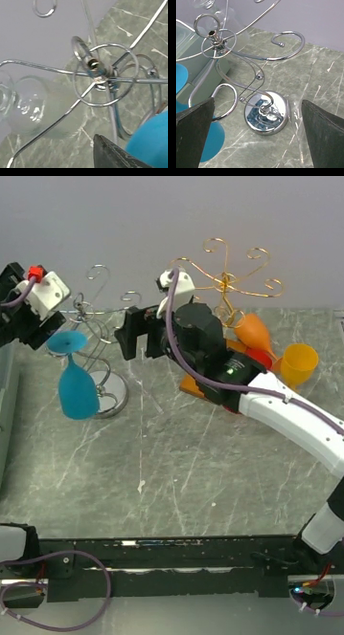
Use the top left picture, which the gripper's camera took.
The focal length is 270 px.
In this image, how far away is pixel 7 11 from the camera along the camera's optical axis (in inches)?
20.52

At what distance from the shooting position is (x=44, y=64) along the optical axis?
64.9 cm

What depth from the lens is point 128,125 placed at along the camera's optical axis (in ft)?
1.785

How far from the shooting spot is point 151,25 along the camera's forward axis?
0.596 metres

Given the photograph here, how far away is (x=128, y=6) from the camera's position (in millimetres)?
649

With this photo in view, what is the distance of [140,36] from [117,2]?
14.0cm

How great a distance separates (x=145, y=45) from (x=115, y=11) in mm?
127

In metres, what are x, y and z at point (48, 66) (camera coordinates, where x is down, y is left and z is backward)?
(-0.043, 0.090, -0.656)

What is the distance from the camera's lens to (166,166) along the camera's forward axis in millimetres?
165

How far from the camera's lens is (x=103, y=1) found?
652mm

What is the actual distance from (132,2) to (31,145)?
1.340 ft

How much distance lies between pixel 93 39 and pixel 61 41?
7.6 cm

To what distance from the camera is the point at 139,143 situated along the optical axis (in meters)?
0.177

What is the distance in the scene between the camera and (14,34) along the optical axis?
55.7 centimetres

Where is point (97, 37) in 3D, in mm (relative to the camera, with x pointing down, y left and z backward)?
(-109, -28, -661)

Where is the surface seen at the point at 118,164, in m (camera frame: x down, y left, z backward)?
(0.030, -0.013, -0.100)
